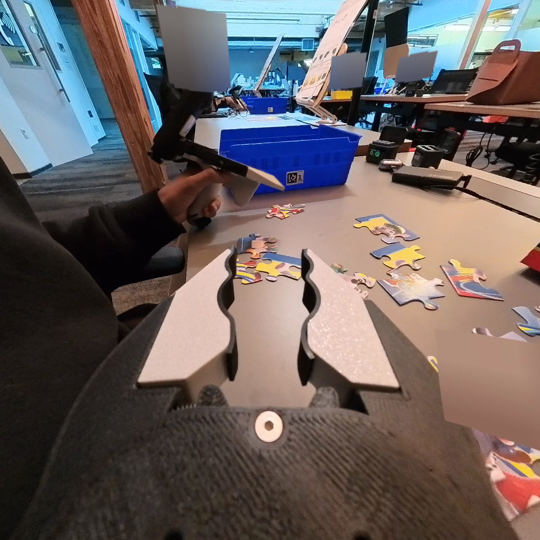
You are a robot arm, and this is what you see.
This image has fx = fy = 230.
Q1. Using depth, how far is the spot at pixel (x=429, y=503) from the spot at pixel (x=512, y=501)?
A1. 6.7 inches.

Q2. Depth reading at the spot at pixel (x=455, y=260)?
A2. 12.2 inches.

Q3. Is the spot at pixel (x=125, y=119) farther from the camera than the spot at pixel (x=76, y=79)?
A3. No.

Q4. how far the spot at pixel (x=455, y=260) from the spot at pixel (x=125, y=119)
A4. 74.6 inches.

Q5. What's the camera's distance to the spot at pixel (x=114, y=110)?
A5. 55.8 inches.

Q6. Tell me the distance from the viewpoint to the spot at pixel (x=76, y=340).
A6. 7.2 inches.

